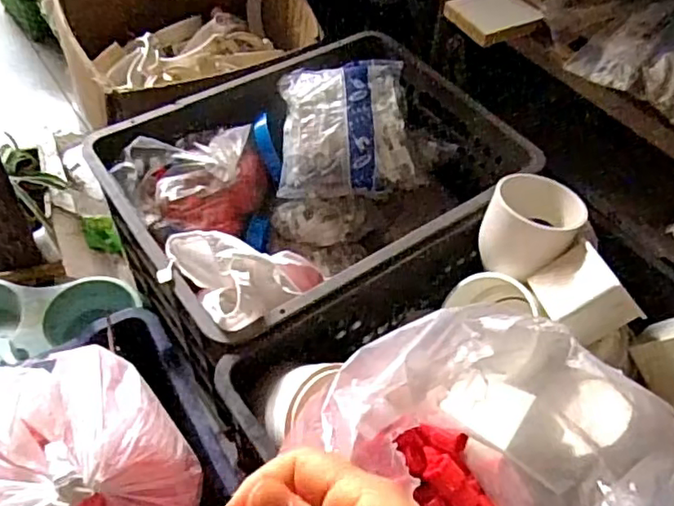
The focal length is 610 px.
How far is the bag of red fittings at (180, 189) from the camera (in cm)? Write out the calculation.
Edge pixels: (111, 174), (267, 174)
Real span ≈ 20.2 cm
Span in the image = 267 - 111 = 156 px
Depth = focal length * real span / span in the image = 610 * 20.2 / 156 = 79.0 cm
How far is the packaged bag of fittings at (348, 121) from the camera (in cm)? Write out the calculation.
Edge pixels: (280, 179), (419, 180)
Real span ≈ 18.9 cm
Span in the image = sqrt((419 - 280)^2 + (180 - 179)^2) = 139 px
Depth = focal length * real span / span in the image = 610 * 18.9 / 139 = 82.9 cm
